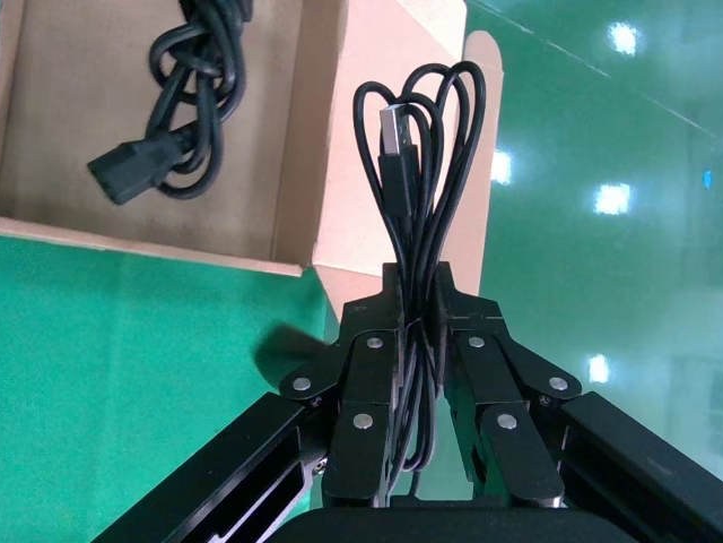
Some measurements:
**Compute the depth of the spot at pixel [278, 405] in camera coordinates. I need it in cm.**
9.7 cm

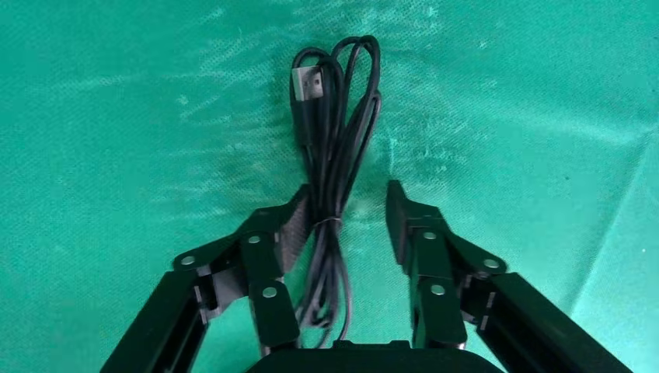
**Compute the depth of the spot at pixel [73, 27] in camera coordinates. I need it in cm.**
14.0 cm

